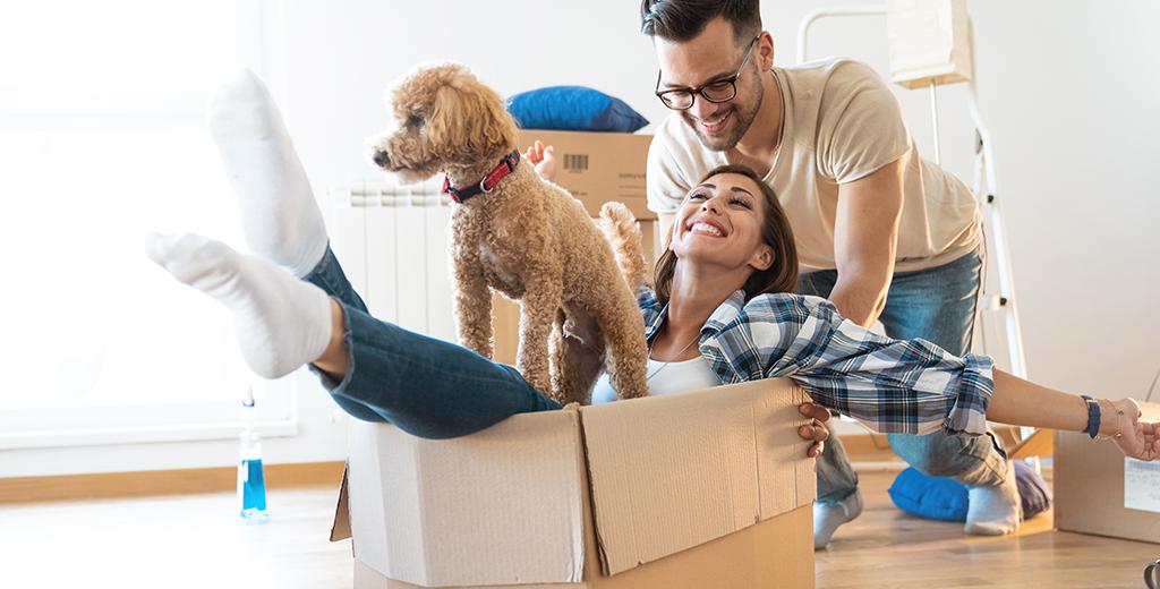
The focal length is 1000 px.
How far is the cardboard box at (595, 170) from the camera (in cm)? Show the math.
Edge pixels: (518, 138), (650, 143)
Actual size ≈ 32.9 cm
Size in the image = √((650 - 518)² + (143 - 138)²) = 132 px
Distance from the camera = focal length · actual size / size in the image = 1000 · 32.9 / 132 = 249.2 cm
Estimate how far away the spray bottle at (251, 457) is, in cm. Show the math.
Edge pixels: (244, 399), (254, 520)
Actual size ≈ 32.8 cm
Size in the image = √((254 - 244)² + (520 - 399)²) = 121 px
Distance from the camera = focal length · actual size / size in the image = 1000 · 32.8 / 121 = 271.1 cm
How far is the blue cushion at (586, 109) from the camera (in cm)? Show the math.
Edge pixels: (506, 108), (639, 112)
Actual size ≈ 33.0 cm
Size in the image = √((639 - 506)² + (112 - 108)²) = 133 px
Distance from the camera = focal length · actual size / size in the image = 1000 · 33.0 / 133 = 248.1 cm
